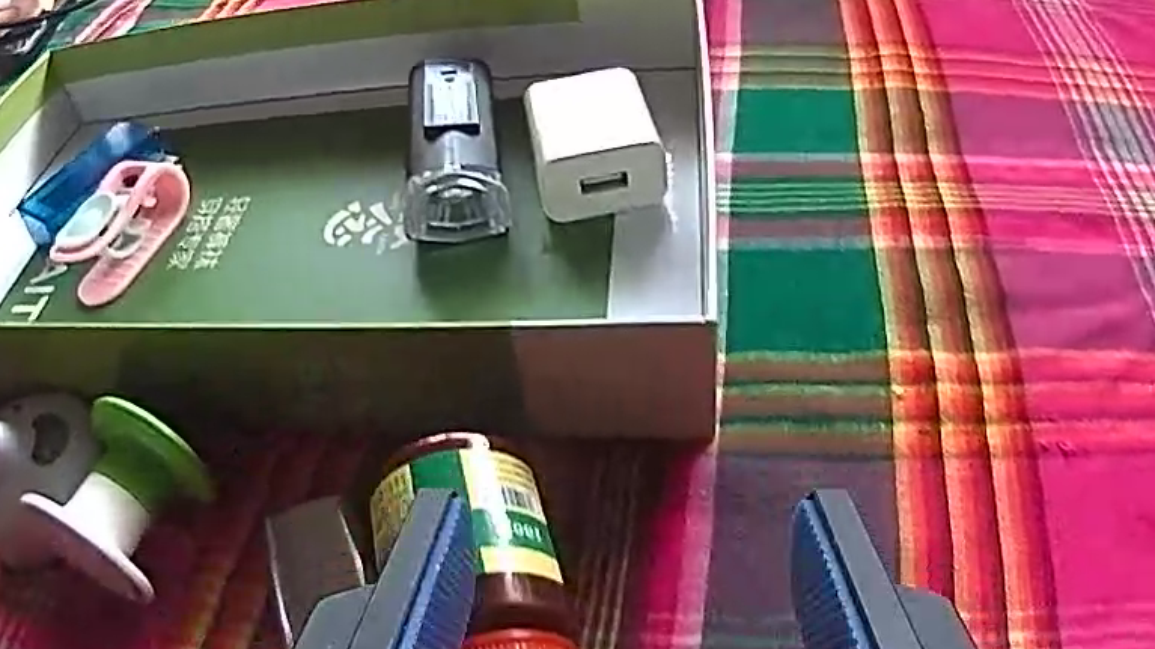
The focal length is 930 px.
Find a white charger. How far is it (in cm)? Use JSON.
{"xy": [595, 169], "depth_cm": 23.1}
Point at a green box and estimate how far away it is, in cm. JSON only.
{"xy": [268, 365], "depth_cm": 17.8}
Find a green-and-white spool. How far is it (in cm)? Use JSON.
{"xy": [110, 493], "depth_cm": 16.1}
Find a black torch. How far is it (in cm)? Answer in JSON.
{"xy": [452, 154], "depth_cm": 23.1}
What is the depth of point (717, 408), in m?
0.194
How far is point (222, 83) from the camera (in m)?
0.297
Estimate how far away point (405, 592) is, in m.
0.096
